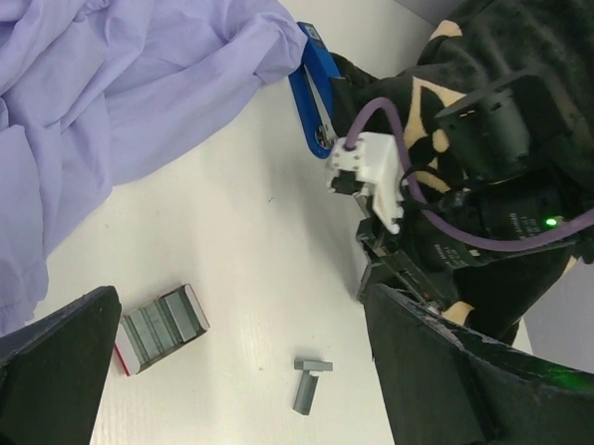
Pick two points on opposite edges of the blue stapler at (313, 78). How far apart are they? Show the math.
True size ~ 13.3 cm
Edge pixels: (310, 149), (316, 30)
Size in the image = sqrt((316 - 310)**2 + (149 - 30)**2) = 119 px
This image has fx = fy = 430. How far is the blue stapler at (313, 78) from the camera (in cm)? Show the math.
Depth = focal length * true size / size in the image = 430 * 13.3 / 119 = 48.1 cm
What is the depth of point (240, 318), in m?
0.36
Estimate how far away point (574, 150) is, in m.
0.26
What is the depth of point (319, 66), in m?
0.45
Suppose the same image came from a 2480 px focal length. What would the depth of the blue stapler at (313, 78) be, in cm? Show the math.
Depth = focal length * true size / size in the image = 2480 * 13.3 / 119 = 277.2 cm
